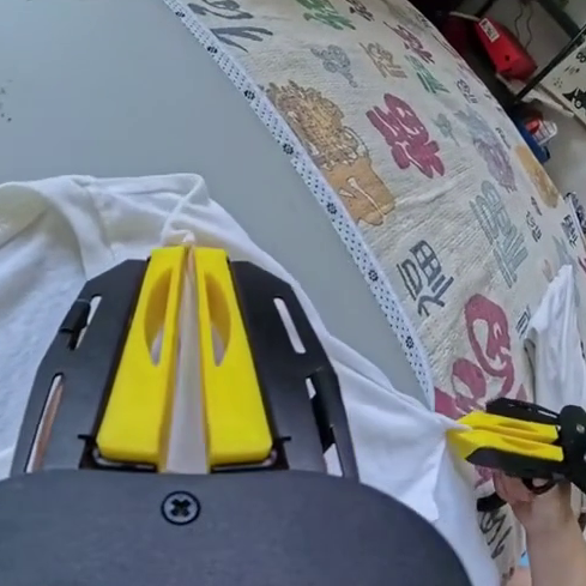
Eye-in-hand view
what depth is pixel (366, 133) at
Tell me briefly.
Answer: I'd say 0.386 meters.
Does the camera see pixel (482, 126) at a greater distance than pixel (439, 229)?
Answer: yes
In this photo, does pixel (167, 100) lie less than 0.098 meters from the point the shot was taken from?
Answer: no
From this vantage point, how far off is pixel (267, 373)? Tell me briefly.
Answer: Somewhere near 0.082 meters.
How much distance separates the camera from pixel (1, 44)? Tell me briefly.
Answer: It's roughly 0.163 meters from the lens.
Please report the distance between the lens and pixel (381, 137). Tell me briefly.
Answer: 0.405 meters from the camera.
